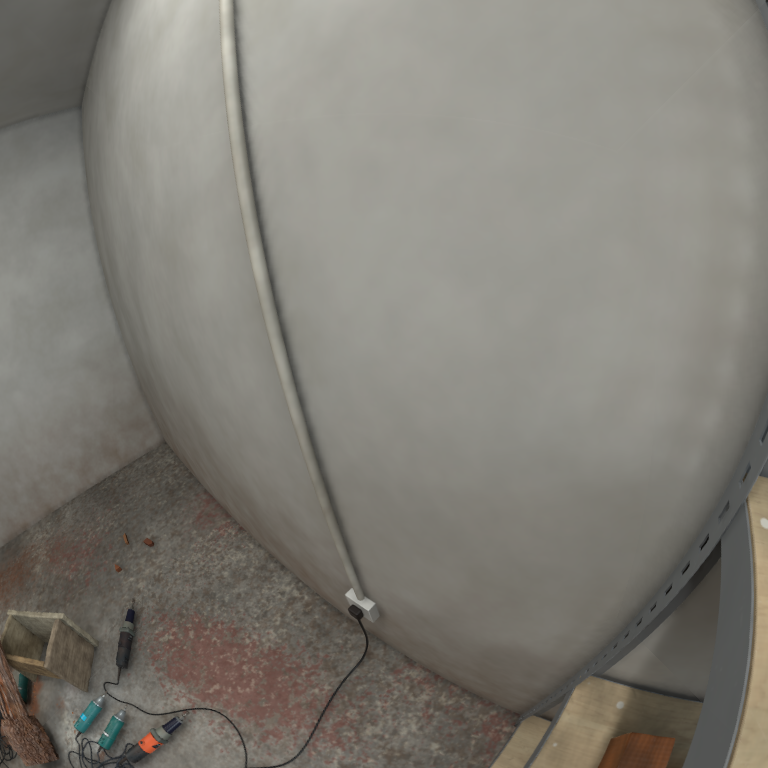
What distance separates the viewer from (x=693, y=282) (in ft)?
0.486

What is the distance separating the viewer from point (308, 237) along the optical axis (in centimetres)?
35.0

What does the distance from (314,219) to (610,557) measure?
1.543 feet

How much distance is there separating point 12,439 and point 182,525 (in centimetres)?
143.6

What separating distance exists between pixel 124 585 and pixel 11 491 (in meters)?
1.326

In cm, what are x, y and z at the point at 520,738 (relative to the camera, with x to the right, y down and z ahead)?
(35.6, 92.5, 50.4)

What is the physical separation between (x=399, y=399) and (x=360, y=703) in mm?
1037

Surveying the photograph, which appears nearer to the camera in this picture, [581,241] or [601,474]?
[581,241]

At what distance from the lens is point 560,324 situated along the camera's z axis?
0.225m

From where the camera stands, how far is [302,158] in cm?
30.3

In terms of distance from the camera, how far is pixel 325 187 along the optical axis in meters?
0.303

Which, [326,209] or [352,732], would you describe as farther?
[352,732]

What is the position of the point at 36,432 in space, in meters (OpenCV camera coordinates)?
(-2.298, 0.321, 1.435)

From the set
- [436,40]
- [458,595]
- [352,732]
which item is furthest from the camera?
[352,732]

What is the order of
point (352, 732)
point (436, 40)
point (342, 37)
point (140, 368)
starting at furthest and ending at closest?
point (140, 368), point (352, 732), point (342, 37), point (436, 40)

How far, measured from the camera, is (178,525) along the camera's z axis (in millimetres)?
1493

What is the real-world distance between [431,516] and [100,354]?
2.408m

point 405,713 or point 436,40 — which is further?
point 405,713

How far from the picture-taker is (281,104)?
28.3 centimetres

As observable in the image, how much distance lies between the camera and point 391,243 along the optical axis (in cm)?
28.8

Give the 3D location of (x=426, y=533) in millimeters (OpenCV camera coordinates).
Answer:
(60, 212, 455)

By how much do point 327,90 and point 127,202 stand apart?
0.986 m

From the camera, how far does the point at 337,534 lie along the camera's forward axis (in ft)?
2.083
